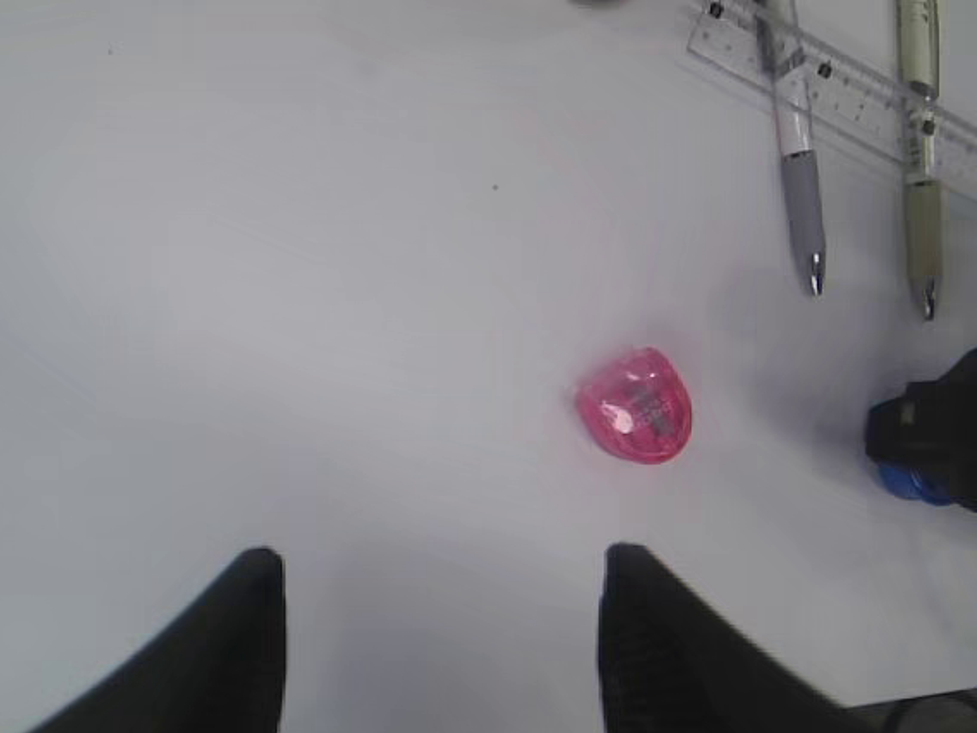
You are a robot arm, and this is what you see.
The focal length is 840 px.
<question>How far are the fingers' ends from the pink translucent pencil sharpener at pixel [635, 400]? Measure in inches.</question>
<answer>Roughly 8.3 inches.</answer>
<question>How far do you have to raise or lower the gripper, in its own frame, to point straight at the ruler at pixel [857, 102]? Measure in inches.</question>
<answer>Up by 2.2 inches.</answer>
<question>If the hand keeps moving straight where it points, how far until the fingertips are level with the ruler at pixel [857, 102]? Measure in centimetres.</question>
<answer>Roughly 26.0 centimetres.</answer>
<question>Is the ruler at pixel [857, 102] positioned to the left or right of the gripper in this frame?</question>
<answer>Right.</answer>
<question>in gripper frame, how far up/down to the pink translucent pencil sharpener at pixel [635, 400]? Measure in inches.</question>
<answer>Down by 1.8 inches.</answer>
